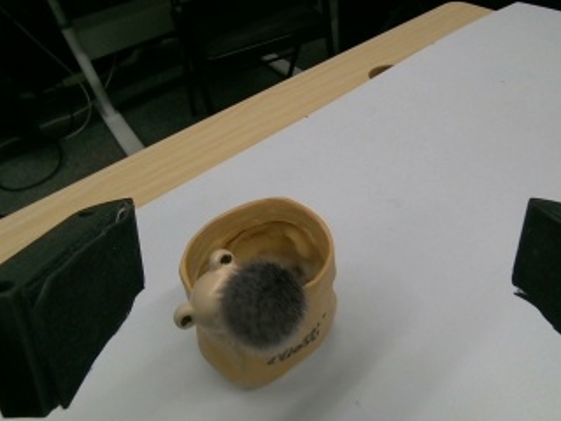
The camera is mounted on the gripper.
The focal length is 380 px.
Pixel (558, 351) lies at roughly 20.9 cm from the camera.
The straight-line distance between pixel (544, 253) and pixel (509, 51) is 45.4 cm.
As the crow flies, pixel (558, 351) to pixel (493, 109) is 24.2 cm.
